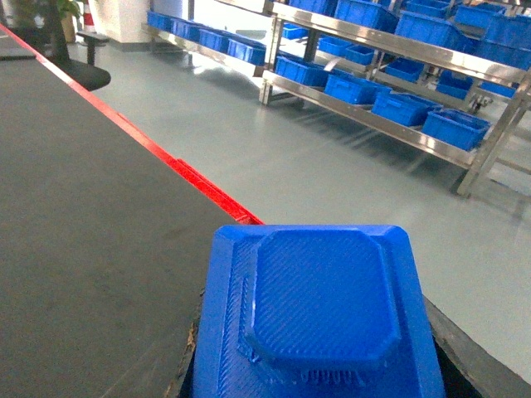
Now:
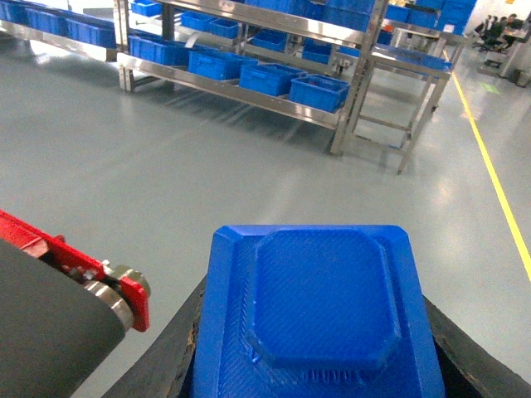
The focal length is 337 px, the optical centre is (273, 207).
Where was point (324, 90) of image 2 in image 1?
[463, 127]
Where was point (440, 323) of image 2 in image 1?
on the gripper
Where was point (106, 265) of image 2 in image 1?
hidden
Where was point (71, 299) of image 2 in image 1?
hidden
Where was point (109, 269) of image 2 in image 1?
hidden
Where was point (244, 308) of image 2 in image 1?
on the gripper
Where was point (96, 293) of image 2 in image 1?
hidden
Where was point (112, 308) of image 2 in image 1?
hidden
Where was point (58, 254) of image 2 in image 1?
hidden
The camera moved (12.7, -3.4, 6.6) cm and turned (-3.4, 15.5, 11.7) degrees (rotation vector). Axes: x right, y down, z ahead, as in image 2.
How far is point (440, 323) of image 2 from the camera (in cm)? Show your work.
Same point in image 1: it moves with the camera, so can't triangulate
Estimated depth ≈ 7.4 cm
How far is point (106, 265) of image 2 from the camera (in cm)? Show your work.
Same point in image 1: hidden, so can't triangulate
Estimated depth ≈ 45.4 cm
